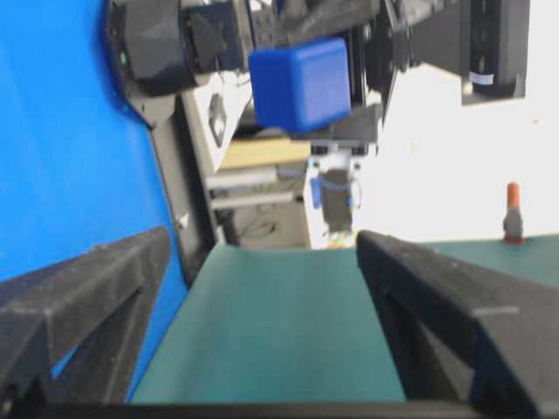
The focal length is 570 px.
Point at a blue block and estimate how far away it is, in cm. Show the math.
Location: (300, 82)
Opposite edges: (253, 94), (348, 81)
Size in pixels = √((348 - 253)² + (94 - 81)²) = 96 px
Actual size ≈ 5.1 cm
Distance from the camera = focal length · actual size / size in pixels = 570 · 5.1 / 96 = 30.3 cm
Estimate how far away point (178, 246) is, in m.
0.85
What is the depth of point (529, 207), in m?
3.29
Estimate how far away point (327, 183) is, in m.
2.62
